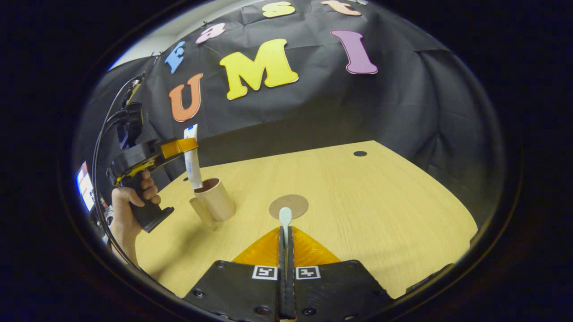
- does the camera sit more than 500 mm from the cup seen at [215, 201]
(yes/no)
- no
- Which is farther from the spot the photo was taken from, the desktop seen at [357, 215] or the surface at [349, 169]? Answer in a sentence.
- Of the pair the desktop seen at [357, 215] and the surface at [349, 169], the one farther out is the surface at [349, 169].
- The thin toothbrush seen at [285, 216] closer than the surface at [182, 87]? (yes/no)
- yes
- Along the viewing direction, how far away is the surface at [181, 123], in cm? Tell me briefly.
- The surface at [181, 123] is at a depth of 68.2 cm.
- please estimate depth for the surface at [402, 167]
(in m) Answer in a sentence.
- Seen from the camera, the surface at [402, 167] lies at a depth of 0.345 m.
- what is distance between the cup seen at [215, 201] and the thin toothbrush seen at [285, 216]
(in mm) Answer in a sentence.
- Taking depth into account, the cup seen at [215, 201] and the thin toothbrush seen at [285, 216] are 203 mm apart.
